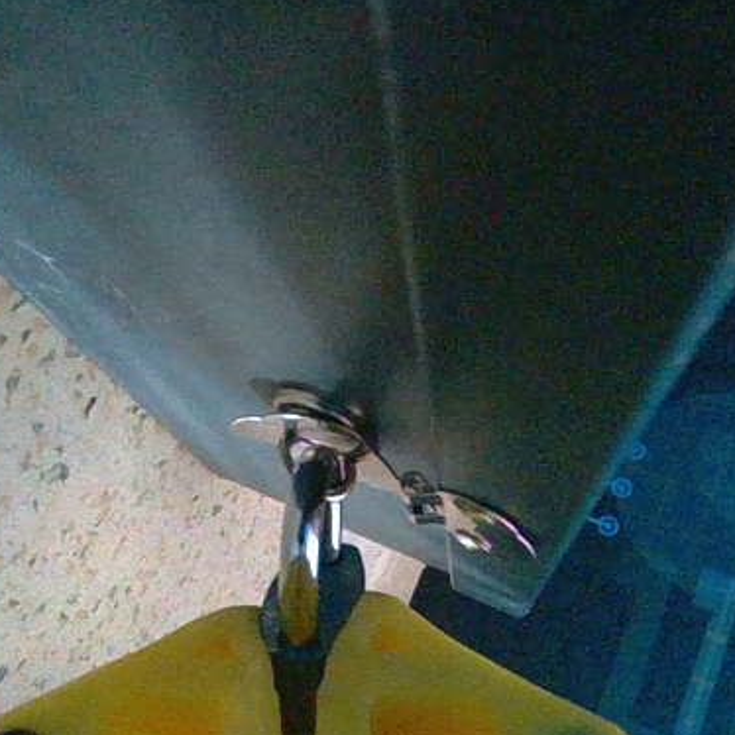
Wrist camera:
Considering only up and down in the image, which one takes the gripper away from the tiny padlock near 305,535?
Answer:
Down.
Gripper should approach the small metal latch near 305,425. Up or down in the image?
Answer:
Up.
